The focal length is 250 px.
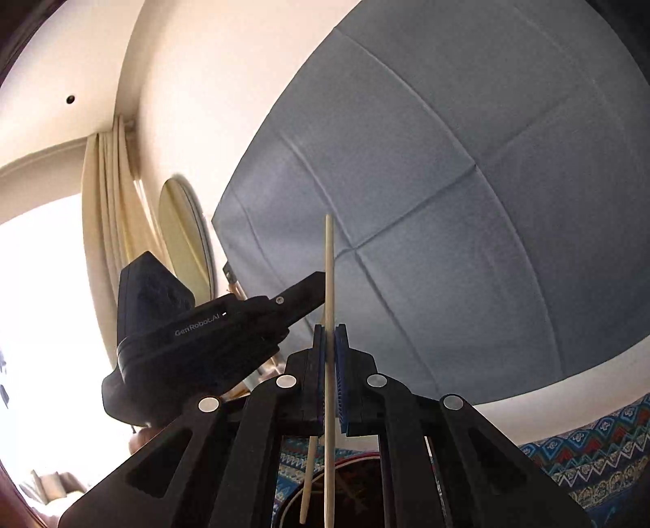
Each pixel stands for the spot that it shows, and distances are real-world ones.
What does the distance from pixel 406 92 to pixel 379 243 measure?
20.5 cm

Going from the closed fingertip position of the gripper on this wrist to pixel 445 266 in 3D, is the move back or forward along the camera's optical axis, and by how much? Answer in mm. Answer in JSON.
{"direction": "forward", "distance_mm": 150}

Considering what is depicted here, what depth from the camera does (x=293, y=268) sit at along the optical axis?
18.44 inches

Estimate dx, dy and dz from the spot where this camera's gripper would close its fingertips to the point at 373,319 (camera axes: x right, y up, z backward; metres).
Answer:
(0.075, -0.040, -0.248)

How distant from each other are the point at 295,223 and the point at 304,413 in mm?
384

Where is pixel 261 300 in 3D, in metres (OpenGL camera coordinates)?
(-0.037, -0.018, -0.146)

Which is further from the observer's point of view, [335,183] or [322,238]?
[322,238]

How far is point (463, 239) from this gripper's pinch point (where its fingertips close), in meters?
0.21

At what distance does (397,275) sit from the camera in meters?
0.33

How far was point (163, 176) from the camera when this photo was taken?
0.90m

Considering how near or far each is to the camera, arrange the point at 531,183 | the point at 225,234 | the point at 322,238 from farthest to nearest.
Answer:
the point at 225,234
the point at 322,238
the point at 531,183

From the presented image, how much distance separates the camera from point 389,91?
0.25m

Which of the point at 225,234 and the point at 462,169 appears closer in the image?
the point at 462,169

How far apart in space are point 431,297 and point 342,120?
0.27 m

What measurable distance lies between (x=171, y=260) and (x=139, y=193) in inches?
25.24

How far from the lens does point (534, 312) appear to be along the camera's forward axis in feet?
0.70

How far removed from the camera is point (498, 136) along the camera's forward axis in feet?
0.62

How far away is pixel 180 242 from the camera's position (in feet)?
2.84

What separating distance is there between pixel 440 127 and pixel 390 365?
0.36m

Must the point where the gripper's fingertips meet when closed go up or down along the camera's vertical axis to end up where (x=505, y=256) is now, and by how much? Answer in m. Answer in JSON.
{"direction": "up", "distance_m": 0.052}

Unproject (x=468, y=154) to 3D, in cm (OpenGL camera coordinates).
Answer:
(15.8, 12.7, -22.0)

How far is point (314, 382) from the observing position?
79 mm

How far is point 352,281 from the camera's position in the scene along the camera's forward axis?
0.38 meters

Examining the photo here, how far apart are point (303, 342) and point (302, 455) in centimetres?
25.7

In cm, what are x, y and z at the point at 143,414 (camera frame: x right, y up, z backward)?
(-10.8, -8.6, -10.1)

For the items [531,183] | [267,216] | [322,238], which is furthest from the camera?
[267,216]
